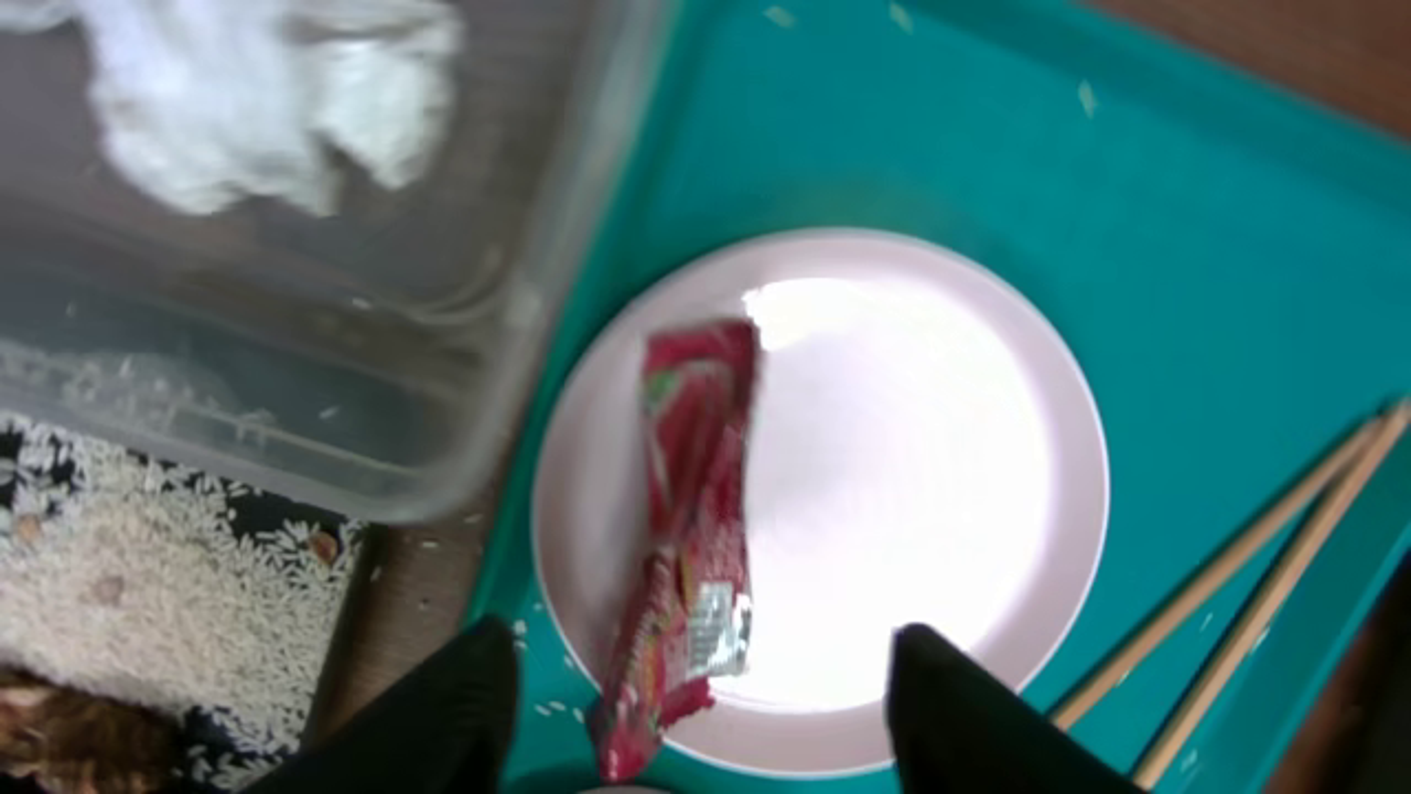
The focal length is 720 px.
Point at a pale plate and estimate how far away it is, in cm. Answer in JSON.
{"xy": [929, 464], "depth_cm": 24.7}
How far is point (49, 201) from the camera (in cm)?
21.5
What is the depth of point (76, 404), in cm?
23.0
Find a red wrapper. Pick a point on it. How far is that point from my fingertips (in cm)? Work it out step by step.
Where the fingertips would meet: at (700, 653), depth: about 9.5 cm
Red wrapper: at (684, 631), depth: about 23.4 cm
Ahead = object depth - fingertip depth = 23.4 - 9.5 = 13.9 cm
Right of the fingertips: about -0.7 cm
Down from the fingertips: about 4.2 cm
Straight-line distance = sqrt(ahead^2 + right^2 + down^2) = sqrt(13.9^2 + (-0.7)^2 + 4.2^2) = 14.5 cm
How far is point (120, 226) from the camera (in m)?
0.22
